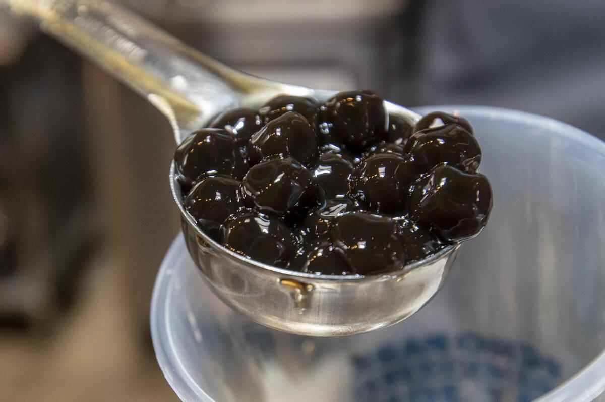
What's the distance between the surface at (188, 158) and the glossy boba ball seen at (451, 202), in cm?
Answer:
4.4 cm.
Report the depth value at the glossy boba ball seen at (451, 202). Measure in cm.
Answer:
15.1 cm.
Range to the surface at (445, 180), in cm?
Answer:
15.3 cm.
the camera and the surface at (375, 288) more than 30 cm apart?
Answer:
Nope.
